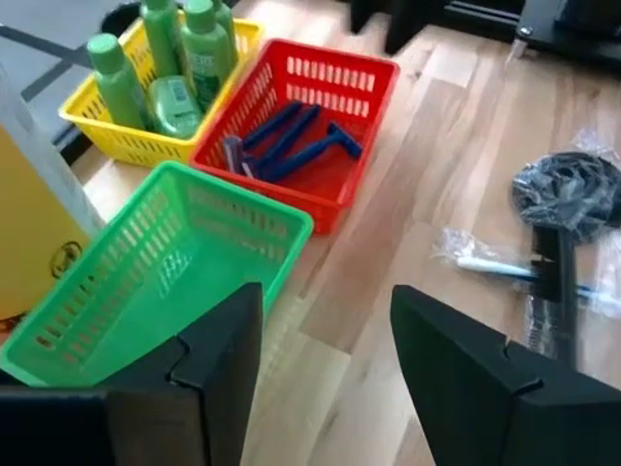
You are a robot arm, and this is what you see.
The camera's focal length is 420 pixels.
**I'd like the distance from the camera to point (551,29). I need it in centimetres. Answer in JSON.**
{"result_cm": 42.3}

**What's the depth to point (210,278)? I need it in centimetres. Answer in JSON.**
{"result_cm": 29.2}

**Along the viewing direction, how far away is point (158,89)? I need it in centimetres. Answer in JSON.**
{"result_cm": 36.2}

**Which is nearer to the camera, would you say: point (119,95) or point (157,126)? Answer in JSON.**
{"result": "point (119,95)"}

